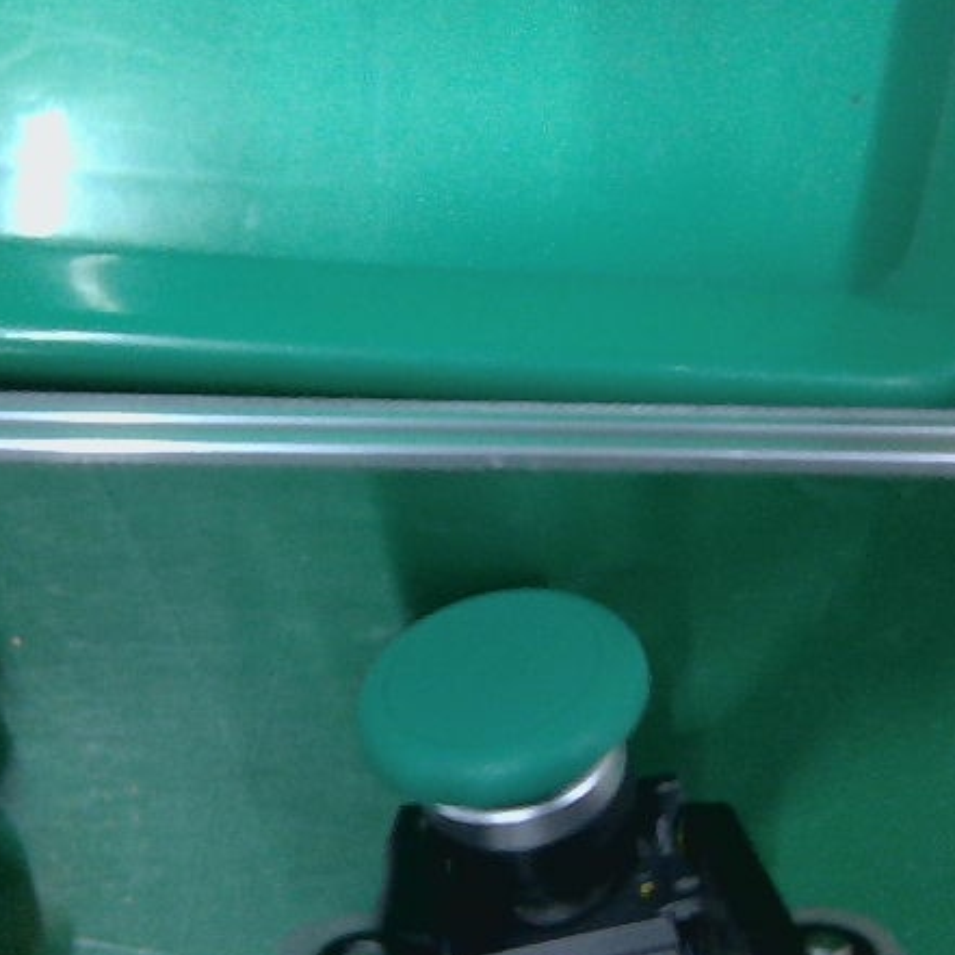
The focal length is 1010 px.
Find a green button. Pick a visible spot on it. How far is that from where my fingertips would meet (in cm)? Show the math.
Where the fingertips would meet: pixel (563, 865), depth ≈ 16.0 cm
Green button: pixel (492, 707), depth ≈ 13.5 cm
Ahead = object depth - fingertip depth = 13.5 - 16.0 = -2.5 cm
Right of the fingertips ≈ -1.1 cm
Down from the fingertips ≈ -3.0 cm
Straight-line distance = √(ahead² + right² + down²) = √((-2.5)² + (-1.1)² + (-3.0)²) = 4.1 cm
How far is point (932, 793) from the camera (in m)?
0.162
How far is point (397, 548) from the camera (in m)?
0.145
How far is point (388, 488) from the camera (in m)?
0.141
